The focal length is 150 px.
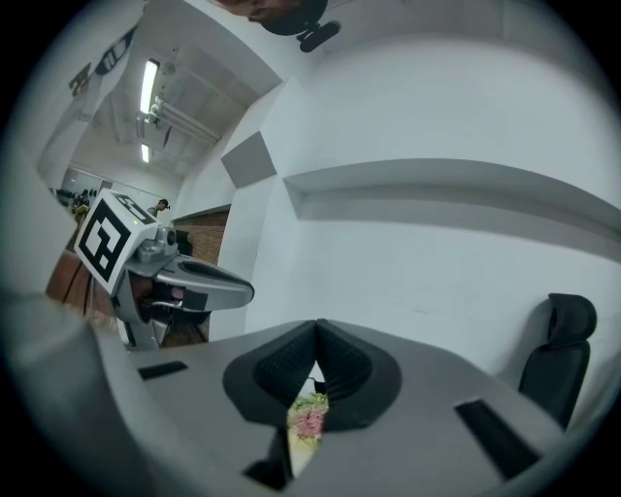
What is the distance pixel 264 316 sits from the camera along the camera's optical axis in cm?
62.3

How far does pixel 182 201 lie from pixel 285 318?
3.614 meters

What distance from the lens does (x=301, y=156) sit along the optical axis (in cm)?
58.5

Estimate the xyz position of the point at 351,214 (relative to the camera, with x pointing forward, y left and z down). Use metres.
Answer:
(0.591, -0.152, -0.139)

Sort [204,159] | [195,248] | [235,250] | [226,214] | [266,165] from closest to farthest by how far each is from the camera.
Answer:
[266,165]
[235,250]
[226,214]
[195,248]
[204,159]

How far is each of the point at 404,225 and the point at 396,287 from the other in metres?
0.222

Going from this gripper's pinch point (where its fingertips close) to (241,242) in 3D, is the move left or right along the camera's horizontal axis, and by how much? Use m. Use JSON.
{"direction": "left", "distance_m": 0.357}

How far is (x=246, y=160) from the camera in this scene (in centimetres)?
62.9

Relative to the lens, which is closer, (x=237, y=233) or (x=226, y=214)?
(x=237, y=233)

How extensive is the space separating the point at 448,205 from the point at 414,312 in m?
0.390

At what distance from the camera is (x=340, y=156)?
475 millimetres

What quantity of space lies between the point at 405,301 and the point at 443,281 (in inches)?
5.70

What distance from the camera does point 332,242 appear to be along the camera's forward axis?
2.025 ft

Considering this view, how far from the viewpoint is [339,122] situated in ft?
1.679

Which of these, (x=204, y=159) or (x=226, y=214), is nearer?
(x=226, y=214)

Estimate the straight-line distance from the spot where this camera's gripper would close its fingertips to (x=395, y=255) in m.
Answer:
0.469

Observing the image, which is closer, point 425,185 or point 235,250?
point 425,185

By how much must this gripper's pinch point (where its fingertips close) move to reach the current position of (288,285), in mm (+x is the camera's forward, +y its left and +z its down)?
(593, 126, 138)

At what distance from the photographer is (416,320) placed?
396mm

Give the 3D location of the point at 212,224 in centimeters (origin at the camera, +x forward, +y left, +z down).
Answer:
(144.4, 116.7, -25.7)

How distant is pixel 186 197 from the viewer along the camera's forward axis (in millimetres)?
2261

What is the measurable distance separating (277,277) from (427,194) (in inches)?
28.32

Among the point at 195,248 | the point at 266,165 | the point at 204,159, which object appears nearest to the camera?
the point at 266,165

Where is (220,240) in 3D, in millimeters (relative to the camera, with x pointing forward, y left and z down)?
(1263, 919, -68)

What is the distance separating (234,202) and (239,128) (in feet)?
1.523

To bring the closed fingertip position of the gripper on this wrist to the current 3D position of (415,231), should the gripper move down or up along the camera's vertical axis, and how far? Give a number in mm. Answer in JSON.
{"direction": "up", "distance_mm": 108}

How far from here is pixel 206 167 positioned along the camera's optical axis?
181.3 centimetres
